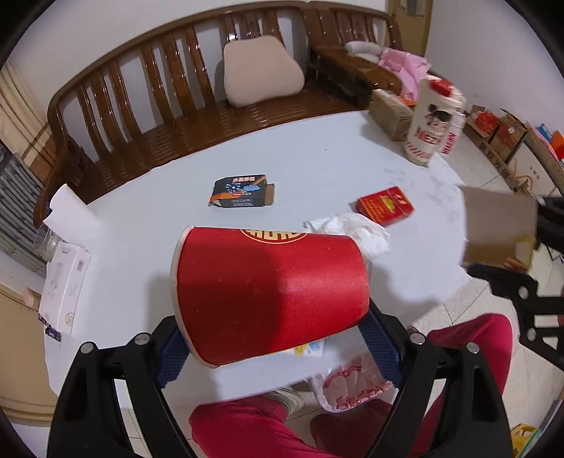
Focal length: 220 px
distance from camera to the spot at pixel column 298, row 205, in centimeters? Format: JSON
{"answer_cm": 35.0}
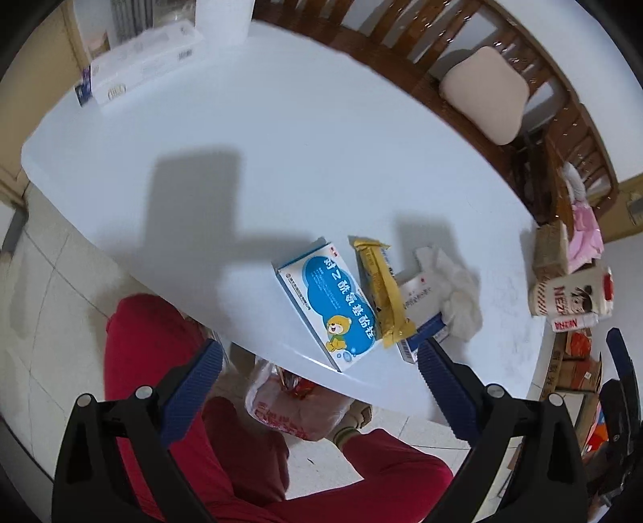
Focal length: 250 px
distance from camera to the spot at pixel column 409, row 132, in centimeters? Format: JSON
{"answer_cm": 32.6}
